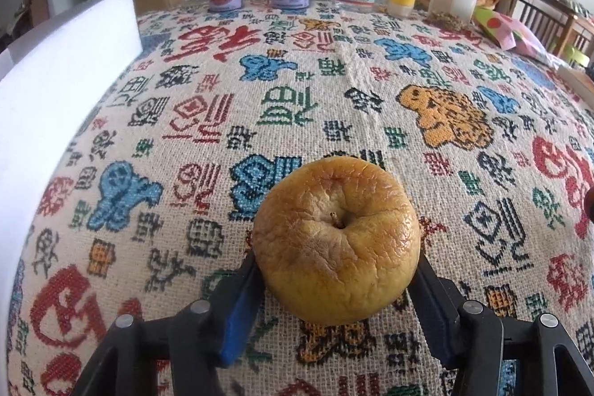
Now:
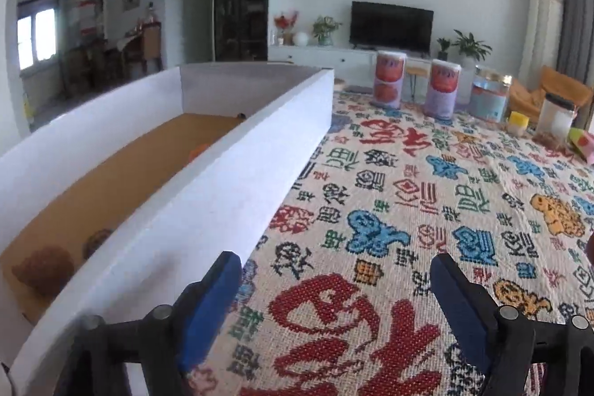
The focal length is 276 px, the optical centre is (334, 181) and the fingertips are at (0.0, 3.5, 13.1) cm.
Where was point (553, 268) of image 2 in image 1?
[422, 214]
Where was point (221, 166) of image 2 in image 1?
out of view
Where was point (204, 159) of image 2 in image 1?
out of view
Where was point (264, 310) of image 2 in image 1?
[28, 320]
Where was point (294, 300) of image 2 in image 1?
[43, 306]
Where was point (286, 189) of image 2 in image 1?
[59, 155]
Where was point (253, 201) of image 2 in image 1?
[2, 186]
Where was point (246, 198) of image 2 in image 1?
out of view
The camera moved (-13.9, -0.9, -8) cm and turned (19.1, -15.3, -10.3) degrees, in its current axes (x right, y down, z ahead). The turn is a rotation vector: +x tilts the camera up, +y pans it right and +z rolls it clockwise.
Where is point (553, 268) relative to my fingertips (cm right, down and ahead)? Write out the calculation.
Match in image 1: (422, 214)
Lens distortion: too large to triangulate
Depth ≈ 20.2 cm
Right of the camera ≈ 21.9 cm
Down from the camera ≈ 8.8 cm
Offset = (right, down, depth) − fingertips = (21.9, 8.8, 20.2) − (0.0, 3.5, 13.1) = (21.9, 5.3, 7.1) cm
Between the fingers? no
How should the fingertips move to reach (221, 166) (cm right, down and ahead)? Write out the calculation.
Match in image 1: out of view, so can't triangulate
Depth ≈ 15.0 cm
Right of the camera ≈ -6.6 cm
Down from the camera ≈ -0.8 cm
Offset = (right, down, depth) − fingertips = (-6.6, -0.8, 15.0) − (0.0, 3.5, 13.1) = (-6.6, -4.3, 1.9) cm
Between the fingers? no
